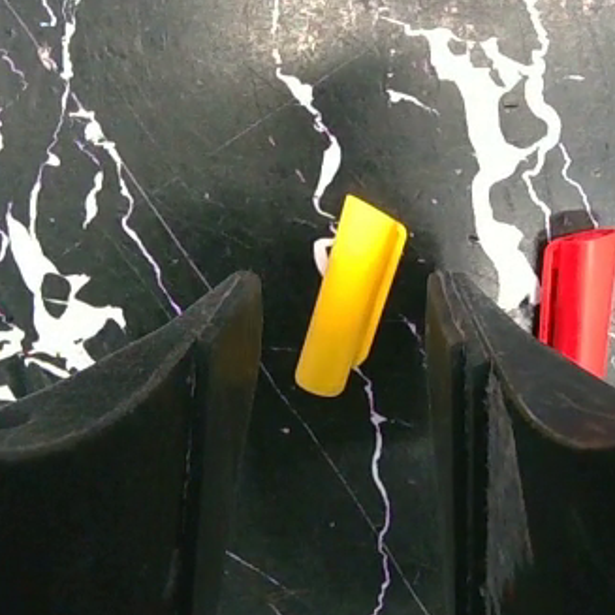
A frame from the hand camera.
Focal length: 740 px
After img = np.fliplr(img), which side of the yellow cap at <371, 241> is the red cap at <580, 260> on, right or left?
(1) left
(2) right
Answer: (1) left
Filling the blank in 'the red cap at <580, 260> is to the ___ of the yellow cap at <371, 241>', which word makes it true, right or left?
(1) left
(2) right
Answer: (2) right
